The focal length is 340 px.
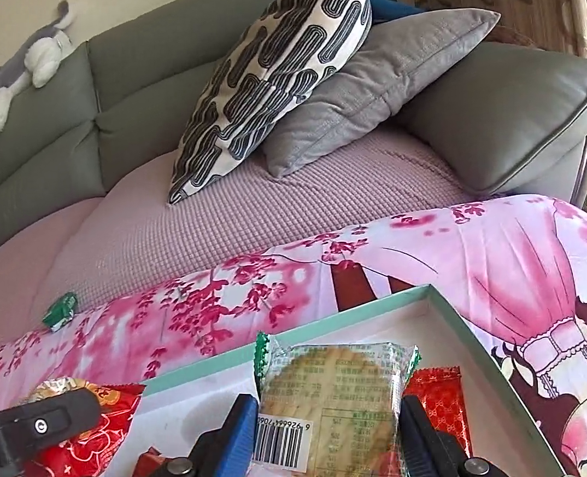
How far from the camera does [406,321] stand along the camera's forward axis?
0.750ft

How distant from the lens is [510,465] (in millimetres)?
126

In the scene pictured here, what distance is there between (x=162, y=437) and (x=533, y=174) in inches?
19.19

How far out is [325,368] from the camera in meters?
0.111

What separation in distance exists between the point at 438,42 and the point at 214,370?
47.4 centimetres

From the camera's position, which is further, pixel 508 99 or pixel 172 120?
pixel 172 120

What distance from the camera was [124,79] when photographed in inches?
33.26

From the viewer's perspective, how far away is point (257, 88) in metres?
0.396

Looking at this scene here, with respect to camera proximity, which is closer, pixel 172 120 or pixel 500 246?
pixel 500 246

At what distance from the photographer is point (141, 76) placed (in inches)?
32.99

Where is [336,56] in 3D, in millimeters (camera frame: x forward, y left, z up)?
(389, -49, 239)

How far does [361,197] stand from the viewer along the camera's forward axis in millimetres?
402

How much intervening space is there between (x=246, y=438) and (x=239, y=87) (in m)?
0.414

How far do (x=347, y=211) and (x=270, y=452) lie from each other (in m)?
0.320

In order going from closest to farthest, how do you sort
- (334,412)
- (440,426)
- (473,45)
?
1. (334,412)
2. (440,426)
3. (473,45)

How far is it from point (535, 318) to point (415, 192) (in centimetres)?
22.8

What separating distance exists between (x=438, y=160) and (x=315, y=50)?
220 millimetres

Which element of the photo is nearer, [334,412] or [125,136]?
[334,412]

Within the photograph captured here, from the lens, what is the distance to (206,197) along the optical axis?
0.468m

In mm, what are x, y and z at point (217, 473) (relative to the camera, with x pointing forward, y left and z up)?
(65, 20, -55)

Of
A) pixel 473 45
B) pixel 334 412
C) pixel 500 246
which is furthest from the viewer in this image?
pixel 473 45

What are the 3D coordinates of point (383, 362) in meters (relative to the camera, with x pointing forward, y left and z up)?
(0.107, -0.031, -0.042)

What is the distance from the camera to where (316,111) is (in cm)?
43.9
